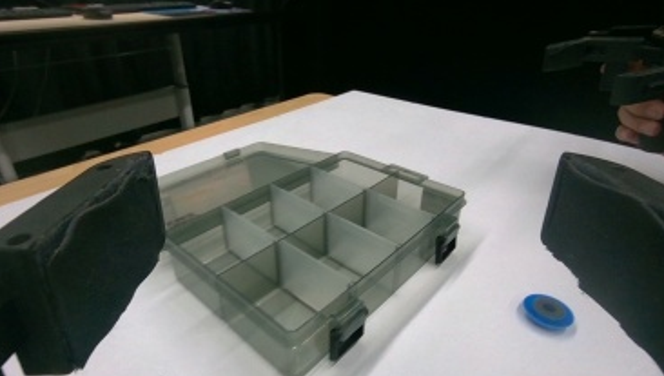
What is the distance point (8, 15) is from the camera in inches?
46.85

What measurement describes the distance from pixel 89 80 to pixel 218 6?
2.571ft

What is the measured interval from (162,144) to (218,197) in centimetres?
23.8

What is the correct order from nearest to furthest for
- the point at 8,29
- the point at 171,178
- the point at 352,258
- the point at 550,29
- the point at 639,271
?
the point at 639,271 → the point at 352,258 → the point at 171,178 → the point at 550,29 → the point at 8,29

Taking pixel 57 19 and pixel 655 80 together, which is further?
pixel 57 19

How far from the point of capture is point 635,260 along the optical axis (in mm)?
70

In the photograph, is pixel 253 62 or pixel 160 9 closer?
pixel 160 9

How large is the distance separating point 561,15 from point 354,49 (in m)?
0.69

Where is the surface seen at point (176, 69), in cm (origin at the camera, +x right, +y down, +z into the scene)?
(-73.4, -55.8, 183.6)

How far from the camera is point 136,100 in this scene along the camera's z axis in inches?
71.54

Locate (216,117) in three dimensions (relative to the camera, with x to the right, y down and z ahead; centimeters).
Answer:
(-78.6, -48.2, 266.2)

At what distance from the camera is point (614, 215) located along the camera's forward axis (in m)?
0.07

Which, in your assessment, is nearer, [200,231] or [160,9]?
[200,231]

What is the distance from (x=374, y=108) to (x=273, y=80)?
2416 mm

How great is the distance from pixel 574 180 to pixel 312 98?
0.74 metres

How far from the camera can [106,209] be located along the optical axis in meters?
0.07

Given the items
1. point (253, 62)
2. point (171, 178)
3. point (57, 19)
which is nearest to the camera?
point (171, 178)

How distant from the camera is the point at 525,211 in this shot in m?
0.38

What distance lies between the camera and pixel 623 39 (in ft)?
1.22

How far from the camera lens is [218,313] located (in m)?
0.25

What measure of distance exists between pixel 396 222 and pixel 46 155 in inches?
75.20

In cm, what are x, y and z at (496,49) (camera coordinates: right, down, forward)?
(42.1, -35.4, 101.0)

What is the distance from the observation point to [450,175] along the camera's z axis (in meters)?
0.45
